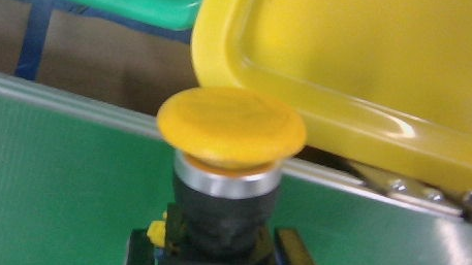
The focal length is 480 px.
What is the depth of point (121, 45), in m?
0.233
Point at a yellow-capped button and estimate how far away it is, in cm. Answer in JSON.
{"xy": [231, 127], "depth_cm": 13.0}
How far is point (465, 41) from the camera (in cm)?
23.4
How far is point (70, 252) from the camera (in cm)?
17.3
